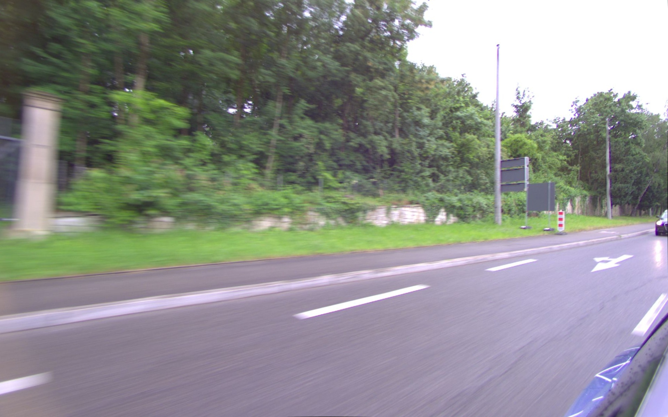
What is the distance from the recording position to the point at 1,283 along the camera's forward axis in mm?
5809

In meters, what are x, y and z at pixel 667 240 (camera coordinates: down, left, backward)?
(1.68, -16.10, -16.48)

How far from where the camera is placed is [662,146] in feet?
162

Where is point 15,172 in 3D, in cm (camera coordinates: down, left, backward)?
(-77, 789, -869)

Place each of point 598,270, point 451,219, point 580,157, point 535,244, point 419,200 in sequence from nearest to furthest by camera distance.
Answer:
point 598,270, point 535,244, point 419,200, point 451,219, point 580,157

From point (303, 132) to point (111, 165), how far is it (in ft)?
25.7

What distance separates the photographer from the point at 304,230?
13345mm

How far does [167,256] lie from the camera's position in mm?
7734

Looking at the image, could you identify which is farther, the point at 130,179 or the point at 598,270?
the point at 130,179

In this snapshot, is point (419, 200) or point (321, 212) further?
point (419, 200)

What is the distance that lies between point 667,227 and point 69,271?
2964 cm

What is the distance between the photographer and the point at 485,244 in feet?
43.0

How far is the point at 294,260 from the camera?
28.4 feet

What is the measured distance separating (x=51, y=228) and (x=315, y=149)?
1184cm

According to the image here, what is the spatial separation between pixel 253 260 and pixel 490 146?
25394 millimetres

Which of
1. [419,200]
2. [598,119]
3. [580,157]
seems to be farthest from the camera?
[580,157]

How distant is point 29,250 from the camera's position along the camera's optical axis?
273 inches

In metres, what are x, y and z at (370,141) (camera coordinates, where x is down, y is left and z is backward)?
(-3.38, -2.24, -19.11)

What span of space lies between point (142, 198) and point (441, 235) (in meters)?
10.7

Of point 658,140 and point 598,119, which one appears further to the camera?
point 658,140

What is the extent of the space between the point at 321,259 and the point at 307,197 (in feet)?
18.8

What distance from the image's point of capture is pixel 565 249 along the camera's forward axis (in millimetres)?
13169

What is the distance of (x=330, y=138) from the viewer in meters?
17.9
